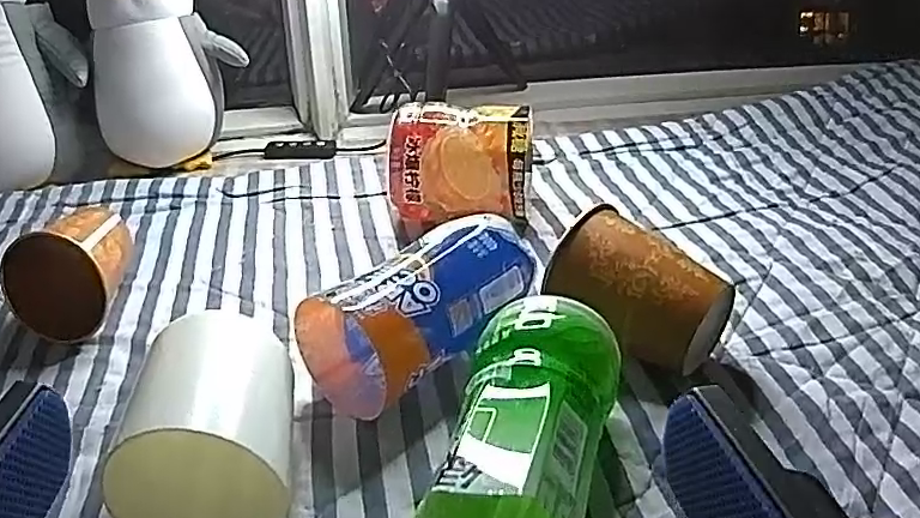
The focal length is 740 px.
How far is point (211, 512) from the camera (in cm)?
26.4
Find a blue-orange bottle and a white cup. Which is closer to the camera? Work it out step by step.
Blue-orange bottle: pixel (422, 307), depth ≈ 35.3 cm
White cup: pixel (203, 433), depth ≈ 25.4 cm
Depths: 25.4 < 35.3
Closer to the camera: white cup
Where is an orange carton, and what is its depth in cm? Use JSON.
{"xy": [464, 163], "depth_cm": 50.6}
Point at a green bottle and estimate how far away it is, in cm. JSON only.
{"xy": [524, 445], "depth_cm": 24.8}
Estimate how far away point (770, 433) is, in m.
0.304
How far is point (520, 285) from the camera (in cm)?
39.1
